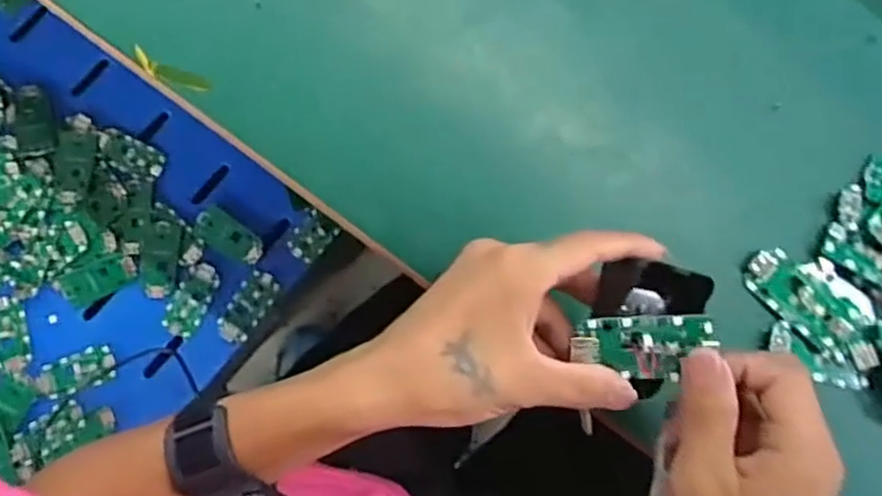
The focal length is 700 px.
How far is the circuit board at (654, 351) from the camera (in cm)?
32.2
